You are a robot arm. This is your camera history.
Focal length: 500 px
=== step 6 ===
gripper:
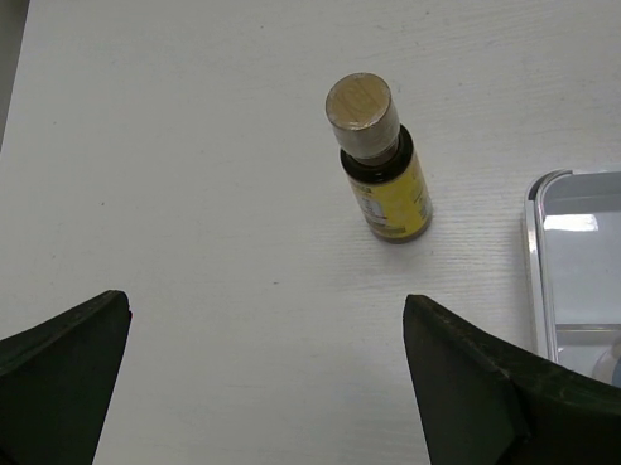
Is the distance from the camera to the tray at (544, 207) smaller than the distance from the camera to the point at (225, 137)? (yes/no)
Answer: Yes.
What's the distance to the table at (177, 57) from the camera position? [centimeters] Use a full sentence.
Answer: By my estimate, the table at (177, 57) is 45 centimetres from the camera.
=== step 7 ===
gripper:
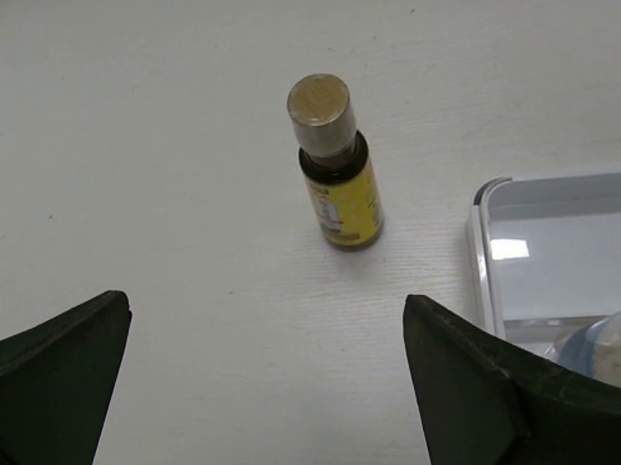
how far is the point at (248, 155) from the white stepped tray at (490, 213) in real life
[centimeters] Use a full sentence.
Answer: The vector from the white stepped tray at (490, 213) to the point at (248, 155) has a length of 19 centimetres.
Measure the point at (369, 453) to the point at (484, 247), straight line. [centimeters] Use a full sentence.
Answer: The distance separating the point at (369, 453) and the point at (484, 247) is roughly 14 centimetres.
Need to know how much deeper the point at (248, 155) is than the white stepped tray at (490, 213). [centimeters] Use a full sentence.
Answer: With the white stepped tray at (490, 213) set to zero depth, the point at (248, 155) sits at 7 centimetres.
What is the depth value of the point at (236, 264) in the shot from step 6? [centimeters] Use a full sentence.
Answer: The camera sees the point at (236, 264) in the shot from step 6 at a depth of 37 centimetres.
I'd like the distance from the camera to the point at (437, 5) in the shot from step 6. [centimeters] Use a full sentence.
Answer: From the lens, the point at (437, 5) in the shot from step 6 is about 39 centimetres away.
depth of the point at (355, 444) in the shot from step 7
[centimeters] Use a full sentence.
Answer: The z-distance from the camera to the point at (355, 444) in the shot from step 7 is 31 centimetres.
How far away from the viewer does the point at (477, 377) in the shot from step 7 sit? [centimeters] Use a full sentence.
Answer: The depth of the point at (477, 377) in the shot from step 7 is 9 centimetres.
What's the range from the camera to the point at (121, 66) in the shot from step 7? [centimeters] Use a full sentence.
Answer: The point at (121, 66) in the shot from step 7 is at a depth of 45 centimetres.
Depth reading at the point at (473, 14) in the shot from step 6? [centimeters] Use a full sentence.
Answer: The distance between the camera and the point at (473, 14) in the shot from step 6 comes out to 38 centimetres.
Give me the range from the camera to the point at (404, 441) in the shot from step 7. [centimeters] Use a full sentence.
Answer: The point at (404, 441) in the shot from step 7 appears at a camera distance of 30 centimetres.
